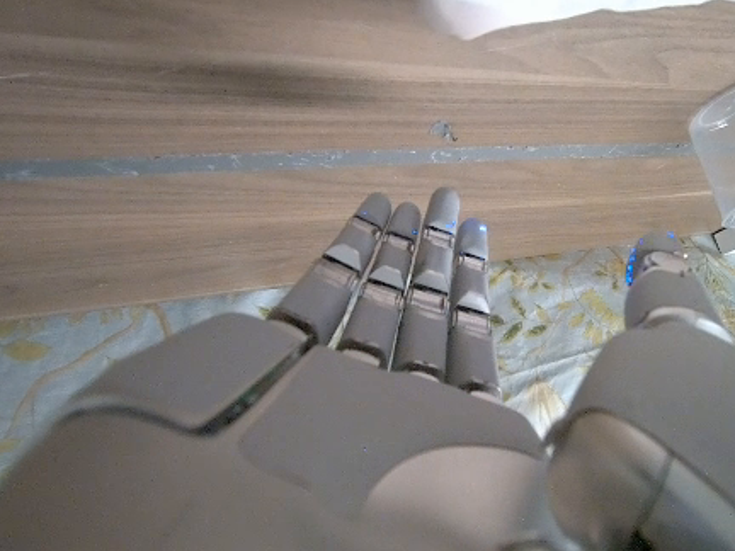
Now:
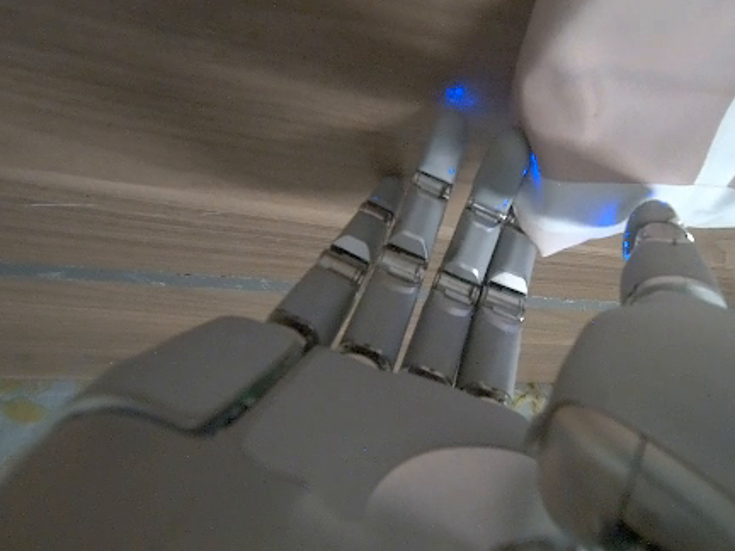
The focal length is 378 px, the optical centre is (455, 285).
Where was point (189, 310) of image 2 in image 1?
[166, 205]
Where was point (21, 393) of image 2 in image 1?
[18, 335]
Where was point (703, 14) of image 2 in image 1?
out of view
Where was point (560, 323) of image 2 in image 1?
[526, 180]
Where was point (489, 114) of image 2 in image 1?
out of view
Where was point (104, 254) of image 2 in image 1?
[67, 139]
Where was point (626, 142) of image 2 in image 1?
out of view
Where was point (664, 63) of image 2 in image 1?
out of view
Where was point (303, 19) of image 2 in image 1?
out of view
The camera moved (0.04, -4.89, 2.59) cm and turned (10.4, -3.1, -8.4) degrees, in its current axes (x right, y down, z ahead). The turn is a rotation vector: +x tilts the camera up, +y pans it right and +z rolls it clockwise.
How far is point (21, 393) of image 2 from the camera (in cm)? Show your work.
Match in image 1: (18, 335)
Lens distortion: small, but non-square pixels can throw off triangulation
Estimated depth ≈ 40.4 cm
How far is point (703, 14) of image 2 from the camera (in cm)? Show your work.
Match in image 1: out of view, so can't triangulate
Estimated depth ≈ 10.2 cm
